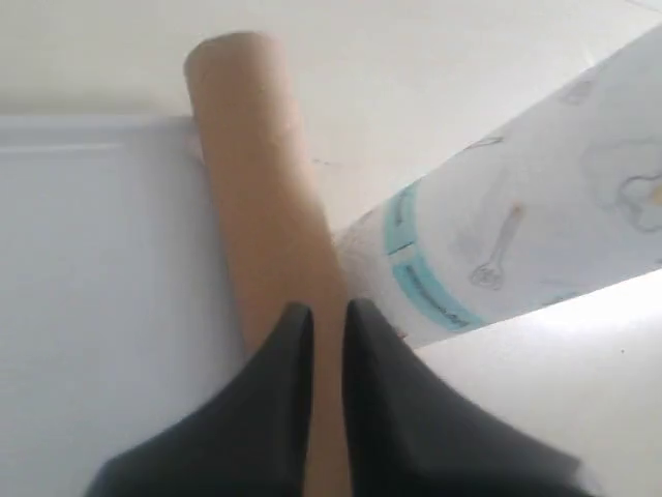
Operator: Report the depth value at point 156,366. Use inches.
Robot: 8.5 in.
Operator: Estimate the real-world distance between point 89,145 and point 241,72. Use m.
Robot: 0.077 m.
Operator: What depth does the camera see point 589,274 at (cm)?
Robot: 18.6 cm.
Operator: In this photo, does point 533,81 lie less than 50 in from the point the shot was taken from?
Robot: Yes.
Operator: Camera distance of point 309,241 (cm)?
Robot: 22.4 cm.
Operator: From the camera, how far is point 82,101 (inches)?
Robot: 9.4 in.
